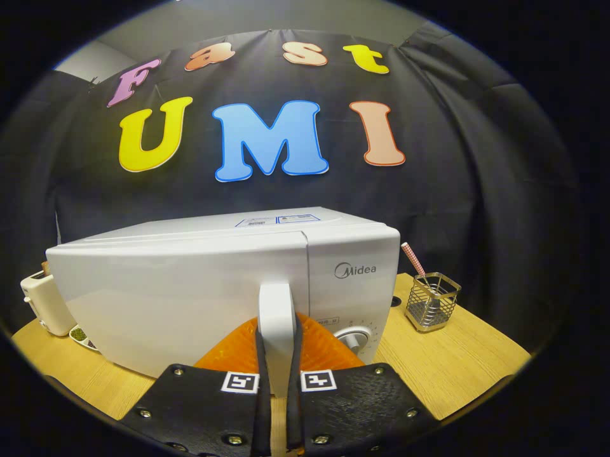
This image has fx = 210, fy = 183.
The depth at the striped straw at <413, 258> is 35.2 cm.
The distance between the lens and the white microwave at <198, 292> is 12.2 cm.
Seen from the camera, the door handle at <276, 317> lies at a depth of 10.4 cm.
The round knob at <354, 339> is at a depth of 15.0 cm.
